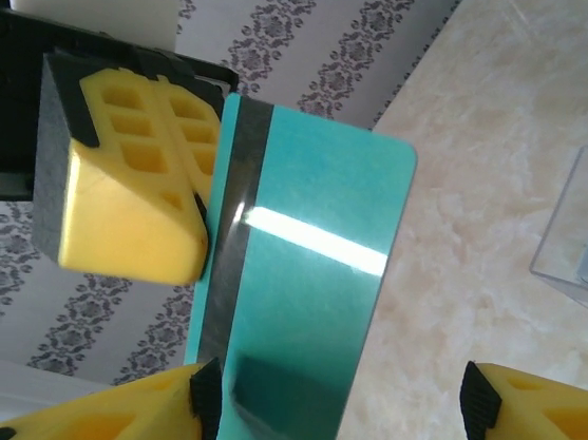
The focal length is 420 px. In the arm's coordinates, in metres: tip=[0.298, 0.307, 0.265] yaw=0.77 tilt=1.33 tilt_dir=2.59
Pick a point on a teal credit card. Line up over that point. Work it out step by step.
Teal credit card: at (310, 190)
Going straight down, the gripper lands at: (340, 383)
Gap right in the picture ≈ 0.022 m (measured in the arm's xy plane; from this camera angle, the point appears left of the landing spot)
Gap up in the picture ≈ 0.024 m
Picture right, in the arm's axes = (cos(yaw), sin(yaw)) = (cos(0.77), sin(0.77)) = (0.718, 0.696)
Picture up, in the arm's axes = (-sin(yaw), cos(yaw)) = (-0.696, 0.718)
Move = gap right * picture right + gap up * picture up = 0.022 * (0.718, 0.696) + 0.024 * (-0.696, 0.718) = (-0.001, 0.033) m
Target = tip + move = (0.298, 0.307) + (-0.001, 0.033) = (0.297, 0.340) m
Length of the move = sqrt((-0.001)^2 + 0.033^2) = 0.033 m
Lined up already (within 0.02 m)? 0.033 >= 0.02, so no
